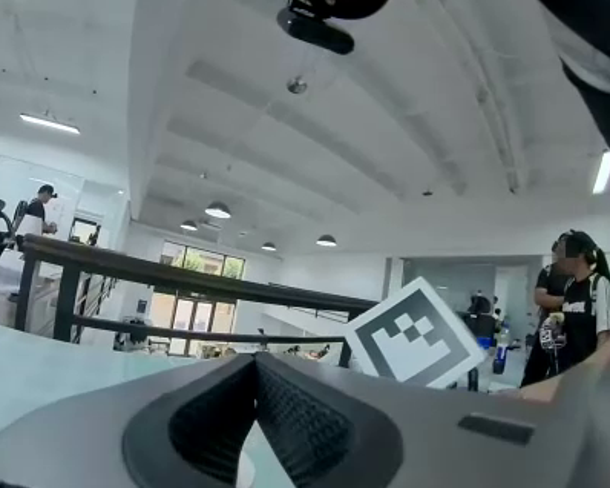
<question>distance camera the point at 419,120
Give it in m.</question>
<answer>3.113</answer>
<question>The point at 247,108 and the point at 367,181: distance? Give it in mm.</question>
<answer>3108</answer>
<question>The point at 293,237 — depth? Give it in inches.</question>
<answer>315.8</answer>
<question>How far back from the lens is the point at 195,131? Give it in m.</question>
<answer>3.808</answer>
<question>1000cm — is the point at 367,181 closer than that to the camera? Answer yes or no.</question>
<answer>Yes</answer>
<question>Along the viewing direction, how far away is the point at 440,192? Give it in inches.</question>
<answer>203.0</answer>
